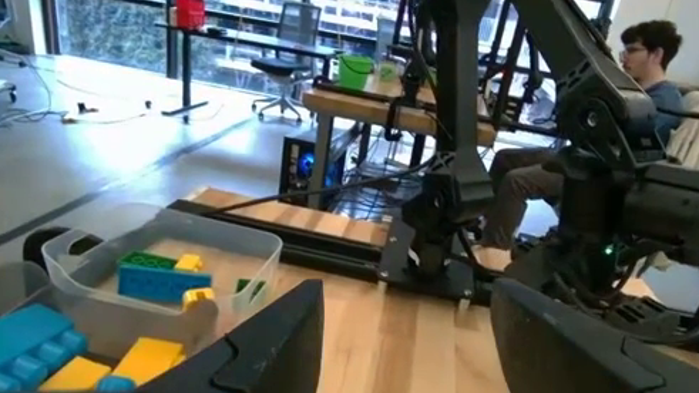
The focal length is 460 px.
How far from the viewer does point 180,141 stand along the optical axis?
12.326 feet

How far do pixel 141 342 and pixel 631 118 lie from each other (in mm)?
454

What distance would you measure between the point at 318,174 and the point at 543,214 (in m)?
1.370

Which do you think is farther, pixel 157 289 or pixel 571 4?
pixel 157 289

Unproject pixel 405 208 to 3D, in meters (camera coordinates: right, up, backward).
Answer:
(0.072, -0.016, -0.590)

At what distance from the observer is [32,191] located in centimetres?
262.4

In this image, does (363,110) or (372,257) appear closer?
(372,257)

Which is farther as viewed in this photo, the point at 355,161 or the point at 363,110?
the point at 355,161

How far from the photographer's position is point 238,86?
513.4 centimetres

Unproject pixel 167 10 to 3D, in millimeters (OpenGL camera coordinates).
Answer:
(-1738, 1773, -4581)

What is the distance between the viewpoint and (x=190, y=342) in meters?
0.391

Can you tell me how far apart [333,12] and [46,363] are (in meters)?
4.391

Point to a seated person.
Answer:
(648, 59)

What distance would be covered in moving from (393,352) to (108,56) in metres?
5.741

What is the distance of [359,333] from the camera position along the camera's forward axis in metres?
0.499

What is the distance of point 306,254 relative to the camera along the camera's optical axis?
0.617 metres

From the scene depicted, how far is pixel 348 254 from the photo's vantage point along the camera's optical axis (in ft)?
2.092

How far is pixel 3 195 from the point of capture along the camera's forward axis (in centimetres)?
254.2
